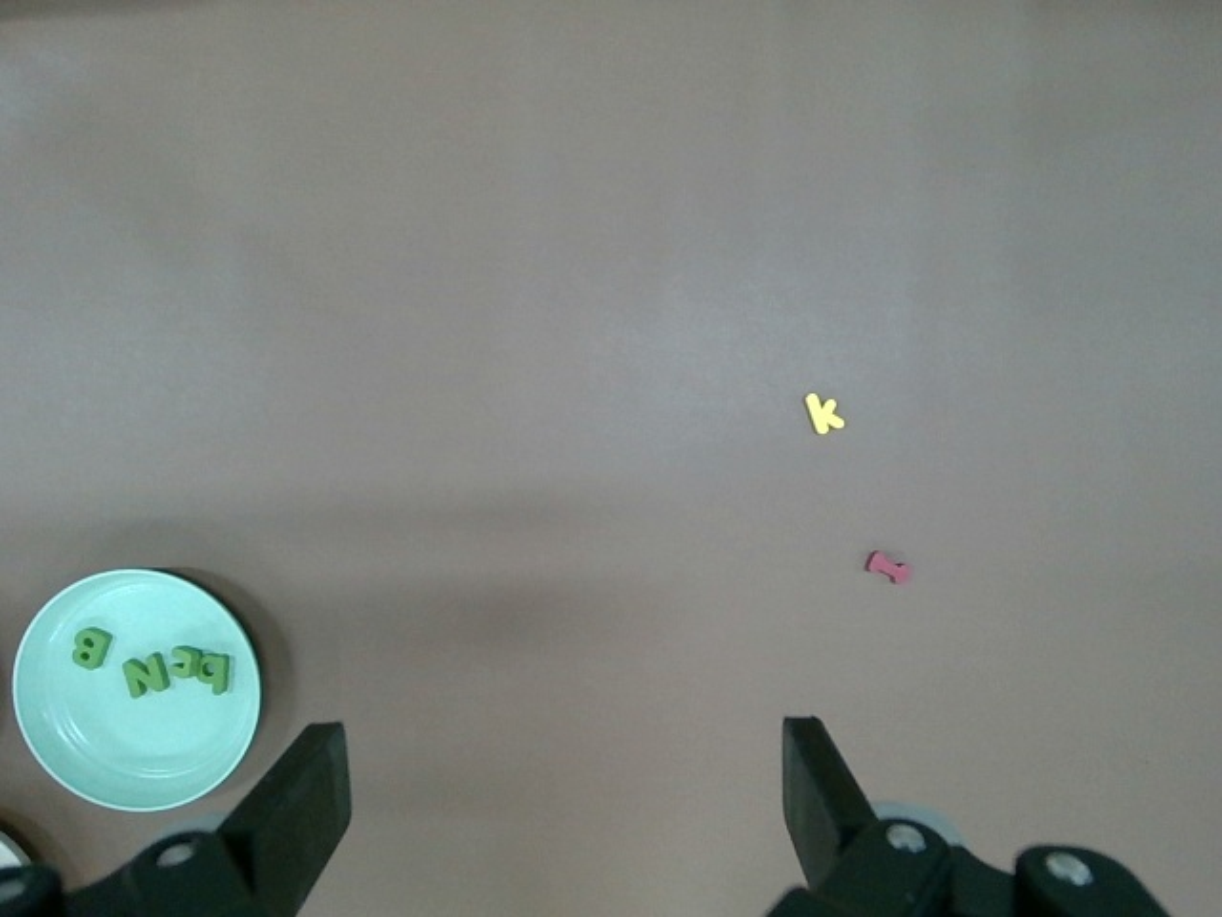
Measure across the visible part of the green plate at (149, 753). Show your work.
Actual size ≈ 19.9 cm
Edge pixels: (137, 570), (137, 810)
Apparent size = 810 − 570 = 240 px
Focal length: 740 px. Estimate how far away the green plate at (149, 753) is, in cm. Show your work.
Depth = focal length × actual size ÷ apparent size = 740 × 19.9 ÷ 240 = 61.4 cm
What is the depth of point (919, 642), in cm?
60.5
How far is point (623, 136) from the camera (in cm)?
58.3
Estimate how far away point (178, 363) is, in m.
0.600
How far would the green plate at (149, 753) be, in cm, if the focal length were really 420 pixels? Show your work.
Depth = focal length × actual size ÷ apparent size = 420 × 19.9 ÷ 240 = 34.8 cm
